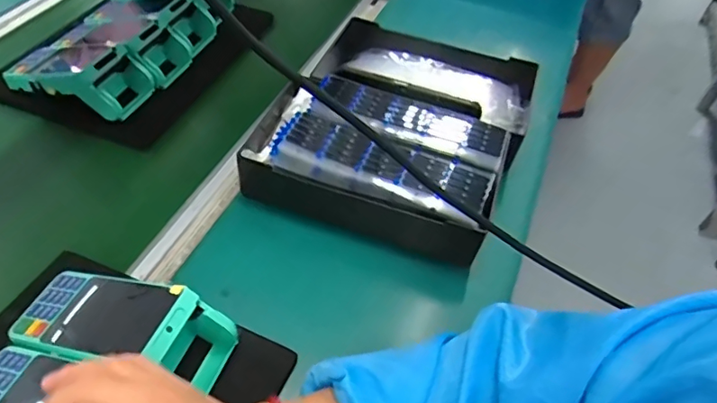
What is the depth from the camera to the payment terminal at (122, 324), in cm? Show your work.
Edges: (34, 300), (234, 348)
Real size parallel to the image plane: about 16.1 cm
Apparent size = sqrt((234 - 34)^2 + (348 - 300)^2) = 206 px
Focal length: about 530 px
Depth = focal length * real size / apparent size = 530 * 16.1 / 206 = 41.4 cm
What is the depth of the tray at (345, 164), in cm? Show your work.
Edges: (277, 95), (506, 173)
Real size parallel to the image plane: about 27.4 cm
Apparent size = sqrt((506 - 277)^2 + (173 - 95)^2) = 242 px
Depth = focal length * real size / apparent size = 530 * 27.4 / 242 = 60.0 cm
